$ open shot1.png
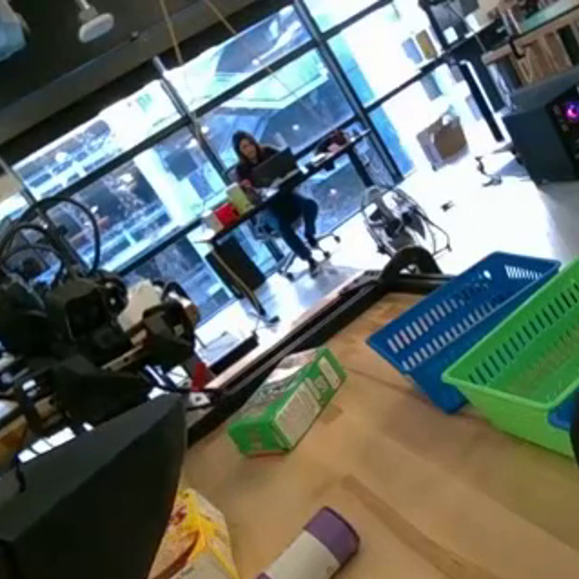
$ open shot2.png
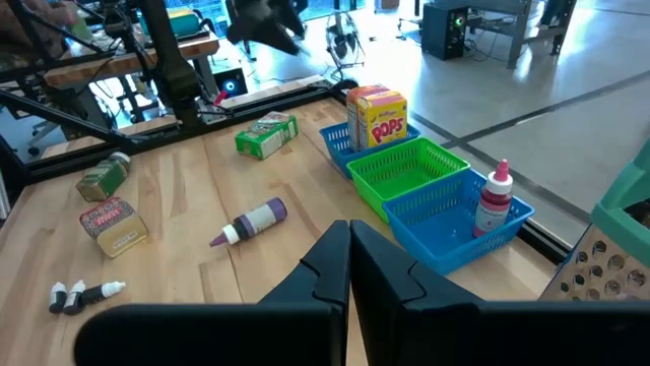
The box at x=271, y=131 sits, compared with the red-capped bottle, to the left in the photo.
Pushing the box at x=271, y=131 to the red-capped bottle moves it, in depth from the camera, closer
